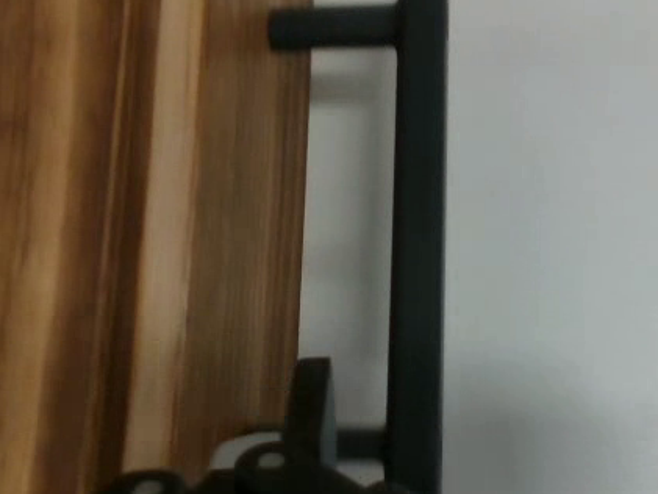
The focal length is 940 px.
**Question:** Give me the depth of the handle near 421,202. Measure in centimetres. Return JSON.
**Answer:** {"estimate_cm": 27.2}

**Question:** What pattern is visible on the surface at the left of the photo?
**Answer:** The surface displays a wood-grain pattern of light and dark brown streaks.

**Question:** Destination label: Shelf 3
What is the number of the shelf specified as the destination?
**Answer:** Shelf 3

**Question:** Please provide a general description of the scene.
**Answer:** A brown, wood-look surface occupies the left side of the view, and a plain, pale surface occupies the right. A black bar handle runs vertically between them, and dark parts that appear to belong to the gripper are visible at the bottom edge.

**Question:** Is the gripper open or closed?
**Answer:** This cannot be determined with confidence, because only a portion of the gripper is visible.

